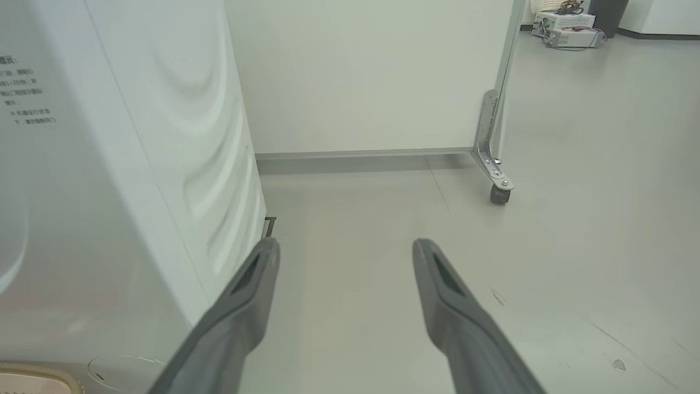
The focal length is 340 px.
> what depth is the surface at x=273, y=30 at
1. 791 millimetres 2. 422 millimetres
1.
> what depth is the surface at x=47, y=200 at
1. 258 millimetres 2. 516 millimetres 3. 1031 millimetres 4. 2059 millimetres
1.
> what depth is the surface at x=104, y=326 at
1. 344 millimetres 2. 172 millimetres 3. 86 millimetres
1.
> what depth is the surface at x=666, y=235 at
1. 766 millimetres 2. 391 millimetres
1.
